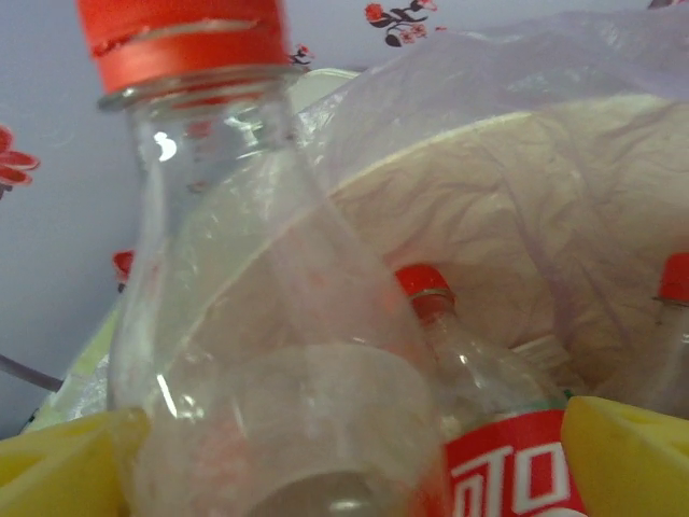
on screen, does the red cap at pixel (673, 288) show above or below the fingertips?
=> The red cap at pixel (673, 288) appears above the fingertips in the photo.
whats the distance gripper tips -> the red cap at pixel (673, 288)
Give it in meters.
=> The gap is 0.130 metres.
